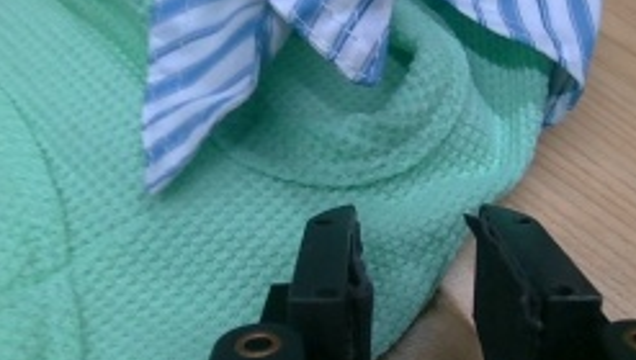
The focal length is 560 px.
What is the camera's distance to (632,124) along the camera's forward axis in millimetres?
140

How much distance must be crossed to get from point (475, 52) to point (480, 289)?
6.8cm

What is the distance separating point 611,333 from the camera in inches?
2.48

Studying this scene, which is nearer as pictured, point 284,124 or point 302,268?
point 302,268

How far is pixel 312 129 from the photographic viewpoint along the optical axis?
0.107m

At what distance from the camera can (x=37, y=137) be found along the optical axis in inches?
4.94

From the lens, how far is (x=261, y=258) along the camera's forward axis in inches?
3.74

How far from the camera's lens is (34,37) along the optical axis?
14.2 centimetres

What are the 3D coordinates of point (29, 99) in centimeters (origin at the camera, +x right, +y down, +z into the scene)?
(-6.4, -1.8, 13.2)

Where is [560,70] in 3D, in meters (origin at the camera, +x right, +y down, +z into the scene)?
(0.056, -0.026, 0.127)

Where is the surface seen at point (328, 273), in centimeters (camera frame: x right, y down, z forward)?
(0.2, 1.2, 7.3)

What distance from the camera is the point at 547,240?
0.078 meters

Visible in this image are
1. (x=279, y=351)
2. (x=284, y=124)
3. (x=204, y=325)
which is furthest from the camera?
(x=284, y=124)

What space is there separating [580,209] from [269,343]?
9.0cm

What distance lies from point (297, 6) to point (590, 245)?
0.082 meters

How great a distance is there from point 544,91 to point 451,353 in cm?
6.6

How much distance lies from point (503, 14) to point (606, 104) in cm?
4.1

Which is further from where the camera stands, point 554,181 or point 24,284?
point 554,181

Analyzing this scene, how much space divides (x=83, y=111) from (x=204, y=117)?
0.133 feet

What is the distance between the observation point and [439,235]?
97mm

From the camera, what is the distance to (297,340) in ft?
0.215

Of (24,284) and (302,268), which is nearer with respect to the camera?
(302,268)

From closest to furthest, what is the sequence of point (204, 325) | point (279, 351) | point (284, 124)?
point (279, 351), point (204, 325), point (284, 124)
